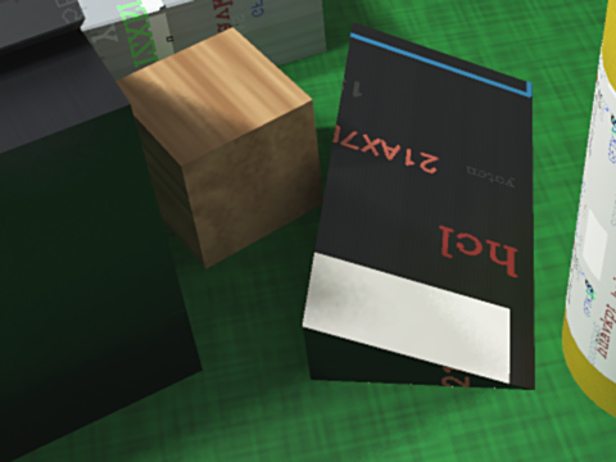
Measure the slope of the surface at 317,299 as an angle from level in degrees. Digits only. 22
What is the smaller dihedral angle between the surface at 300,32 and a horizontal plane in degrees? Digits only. 90
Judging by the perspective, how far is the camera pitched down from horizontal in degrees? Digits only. 47
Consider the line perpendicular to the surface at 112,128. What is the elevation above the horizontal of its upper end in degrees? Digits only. 0
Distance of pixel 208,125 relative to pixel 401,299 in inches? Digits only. 3
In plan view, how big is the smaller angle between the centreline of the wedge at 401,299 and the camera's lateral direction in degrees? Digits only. 83
